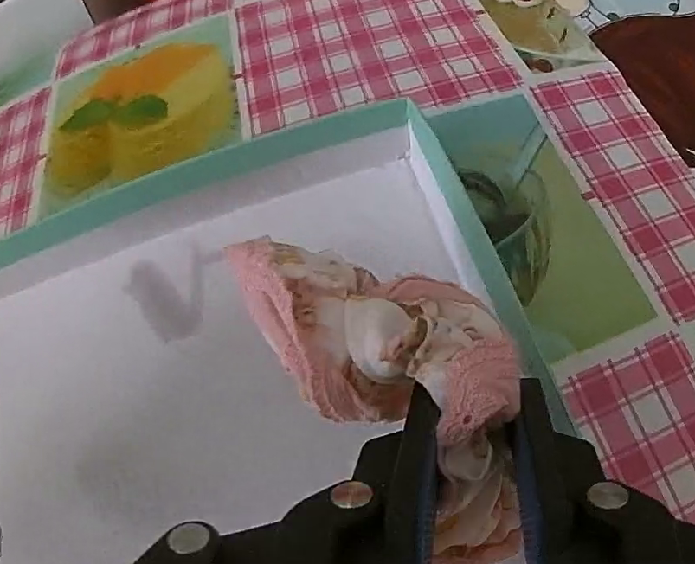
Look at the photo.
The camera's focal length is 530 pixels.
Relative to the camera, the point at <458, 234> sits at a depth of seventeen centimetres.
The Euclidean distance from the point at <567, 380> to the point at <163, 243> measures sixteen centimetres.
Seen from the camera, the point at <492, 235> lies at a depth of nineteen centimetres.
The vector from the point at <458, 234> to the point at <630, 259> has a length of six centimetres.
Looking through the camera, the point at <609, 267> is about seventeen centimetres away.
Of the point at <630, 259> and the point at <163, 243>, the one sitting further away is the point at <163, 243>.
